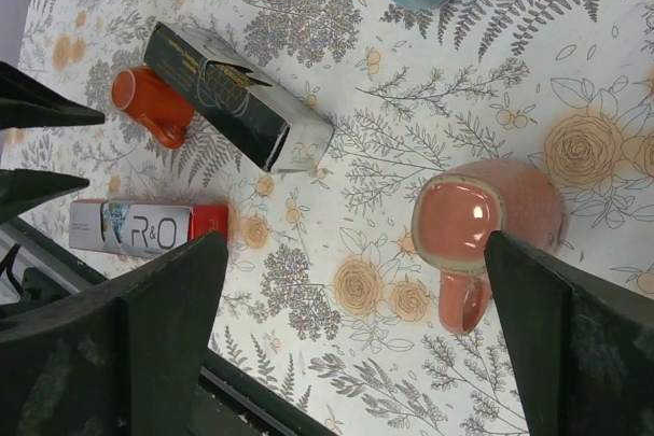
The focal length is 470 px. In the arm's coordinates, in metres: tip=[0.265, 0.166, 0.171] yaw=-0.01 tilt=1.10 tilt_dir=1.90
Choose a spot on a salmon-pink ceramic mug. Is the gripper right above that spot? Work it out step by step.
Salmon-pink ceramic mug: pixel (488, 196)
Spot straight below the gripper: (442, 240)
Offset right in the image ≈ 0.022 m
Offset up in the image ≈ 0.018 m
Image right, in the arm's axes = (cos(yaw), sin(yaw)) = (cos(-0.01), sin(-0.01)) = (1.000, -0.010)
Image up, in the arm's axes = (-sin(yaw), cos(yaw)) = (0.010, 1.000)
Move = offset right × image right + offset up × image up = 0.022 × (1.000, -0.010) + 0.018 × (0.010, 1.000) = (0.022, 0.018) m
New position = tip + move = (0.265, 0.166) + (0.022, 0.018) = (0.287, 0.184) m
Distance to move = √(0.022² + 0.018²) = 0.028 m
Lined up (within 0.02 m)? 0.028 ≥ 0.02, so no
